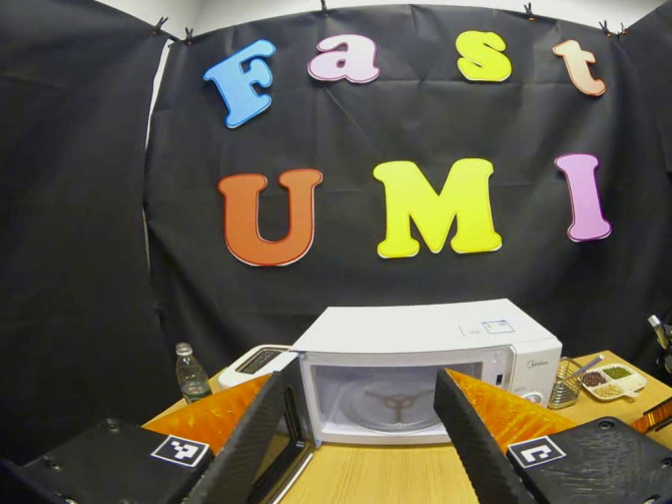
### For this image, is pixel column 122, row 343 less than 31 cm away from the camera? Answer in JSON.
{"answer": false}

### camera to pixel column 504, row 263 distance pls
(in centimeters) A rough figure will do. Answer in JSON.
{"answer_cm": 75}

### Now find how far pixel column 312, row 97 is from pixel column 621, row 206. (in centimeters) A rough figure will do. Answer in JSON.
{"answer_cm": 100}

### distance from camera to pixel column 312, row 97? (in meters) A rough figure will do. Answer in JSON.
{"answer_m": 0.84}

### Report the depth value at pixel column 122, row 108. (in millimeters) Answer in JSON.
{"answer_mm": 728}

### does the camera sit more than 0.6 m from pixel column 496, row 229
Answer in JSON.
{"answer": true}

